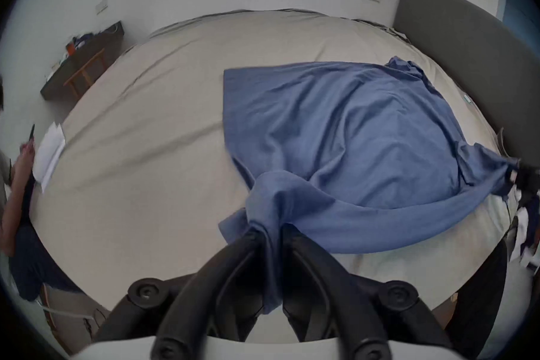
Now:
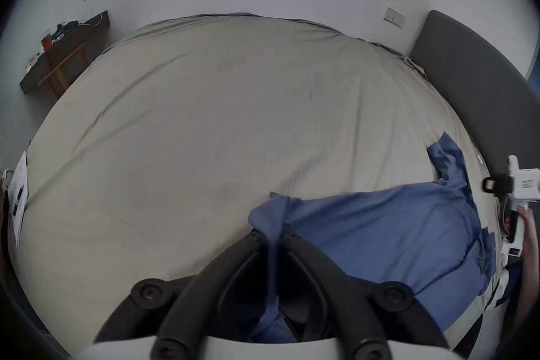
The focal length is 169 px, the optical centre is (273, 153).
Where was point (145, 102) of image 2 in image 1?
[175, 66]
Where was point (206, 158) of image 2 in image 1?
[218, 79]
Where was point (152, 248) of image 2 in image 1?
[180, 120]
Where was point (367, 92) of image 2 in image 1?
[335, 46]
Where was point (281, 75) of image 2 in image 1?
[266, 42]
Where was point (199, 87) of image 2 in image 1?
[211, 54]
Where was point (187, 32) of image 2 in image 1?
[196, 28]
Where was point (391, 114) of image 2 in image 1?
[354, 56]
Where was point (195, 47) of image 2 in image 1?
[205, 36]
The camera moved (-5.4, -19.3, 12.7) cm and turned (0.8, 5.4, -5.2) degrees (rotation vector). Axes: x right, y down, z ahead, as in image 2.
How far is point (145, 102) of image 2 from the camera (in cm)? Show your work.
Match in image 1: (175, 66)
Lens distortion: too large to triangulate
Estimated depth ~ 28.4 cm
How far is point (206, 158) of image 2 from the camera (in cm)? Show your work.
Match in image 1: (218, 79)
Lens distortion: too large to triangulate
Estimated depth ~ 23.3 cm
